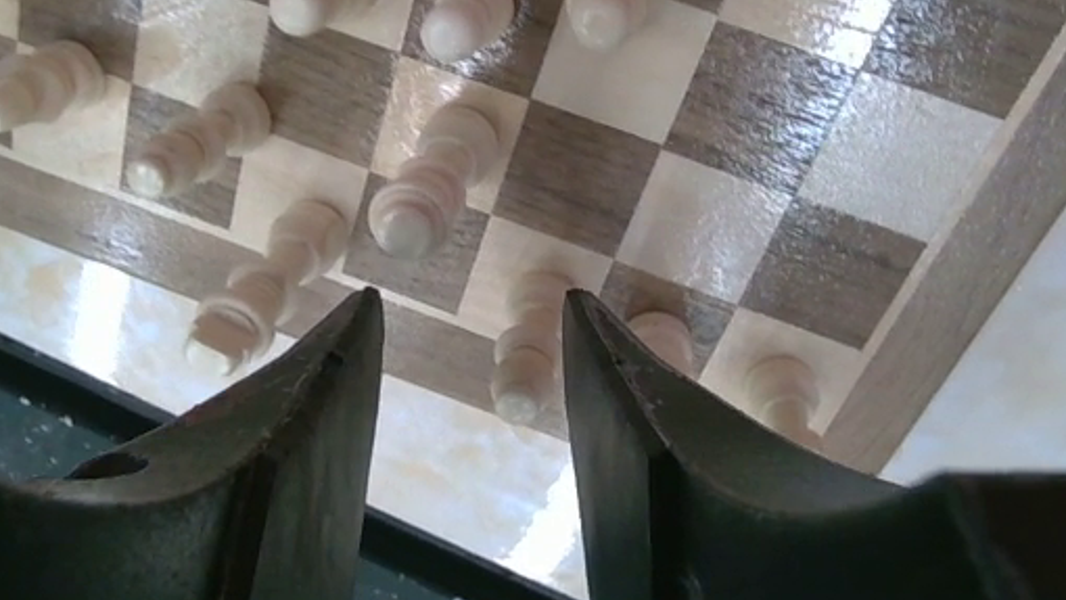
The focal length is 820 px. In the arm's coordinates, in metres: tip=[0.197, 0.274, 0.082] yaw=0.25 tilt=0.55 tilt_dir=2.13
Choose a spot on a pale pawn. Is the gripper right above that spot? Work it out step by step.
Pale pawn: pixel (184, 155)
Where the gripper would land: (511, 218)
Offset right in the picture ~ -0.060 m
Offset up in the picture ~ 0.023 m
Picture right, in the arm's axes = (cos(yaw), sin(yaw)) = (cos(0.25), sin(0.25)) = (0.969, 0.247)
Picture up, in the arm's axes = (-sin(yaw), cos(yaw)) = (-0.247, 0.969)
Move = offset right * picture right + offset up * picture up = -0.060 * (0.969, 0.247) + 0.023 * (-0.247, 0.969) = (-0.064, 0.007) m
Goal = tip + move = (0.197, 0.274) + (-0.064, 0.007) = (0.133, 0.281) m
Distance to move = sqrt((-0.064)**2 + 0.007**2) = 0.064 m
Lined up (within 0.02 m)? 0.064 >= 0.02, so no
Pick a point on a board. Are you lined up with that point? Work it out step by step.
Board: pixel (778, 170)
Where the gripper would land: (511, 218)
Offset right in the picture ~ 0.058 m
Offset up in the picture ~ 0.016 m
Picture right, in the arm's axes = (cos(yaw), sin(yaw)) = (cos(0.25), sin(0.25)) = (0.969, 0.247)
Picture up, in the arm's axes = (-sin(yaw), cos(yaw)) = (-0.247, 0.969)
Move = offset right * picture right + offset up * picture up = 0.058 * (0.969, 0.247) + 0.016 * (-0.247, 0.969) = (0.052, 0.030) m
Goal = tip + move = (0.197, 0.274) + (0.052, 0.030) = (0.249, 0.304) m
Distance to move = sqrt(0.052**2 + 0.030**2) = 0.060 m
Lined up (within 0.02 m)? 0.060 >= 0.02, so no
